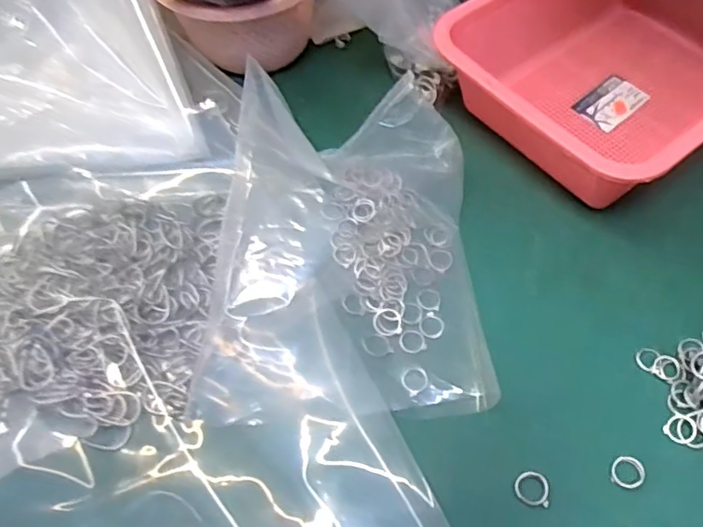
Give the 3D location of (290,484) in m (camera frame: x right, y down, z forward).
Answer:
(-0.037, 0.139, 0.360)

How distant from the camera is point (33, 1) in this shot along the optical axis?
54.6cm

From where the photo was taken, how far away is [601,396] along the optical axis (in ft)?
1.252

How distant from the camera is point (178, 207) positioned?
48.3 cm

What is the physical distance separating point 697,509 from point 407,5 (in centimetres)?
43.8

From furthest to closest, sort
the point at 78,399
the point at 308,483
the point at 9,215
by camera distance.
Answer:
the point at 9,215, the point at 78,399, the point at 308,483

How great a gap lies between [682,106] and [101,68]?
0.510 m

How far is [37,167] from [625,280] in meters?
0.475

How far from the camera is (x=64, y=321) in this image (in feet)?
1.388

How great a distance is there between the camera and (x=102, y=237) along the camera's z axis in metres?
0.466

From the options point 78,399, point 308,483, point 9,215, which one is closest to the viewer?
point 308,483

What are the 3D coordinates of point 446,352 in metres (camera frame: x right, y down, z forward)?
(0.069, 0.065, 0.407)

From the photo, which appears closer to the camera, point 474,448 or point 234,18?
point 474,448

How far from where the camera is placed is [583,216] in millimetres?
463

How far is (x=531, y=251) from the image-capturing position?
1.484 feet

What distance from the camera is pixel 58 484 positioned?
0.376 m

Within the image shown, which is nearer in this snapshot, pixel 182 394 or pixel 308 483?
pixel 308 483

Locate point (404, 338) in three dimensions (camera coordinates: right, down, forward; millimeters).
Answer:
(40, 55, 415)

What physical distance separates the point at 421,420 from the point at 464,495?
5.4cm

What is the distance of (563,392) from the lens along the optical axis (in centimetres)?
38.5

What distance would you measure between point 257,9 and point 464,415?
0.356 metres

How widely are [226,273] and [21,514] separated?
0.628 ft
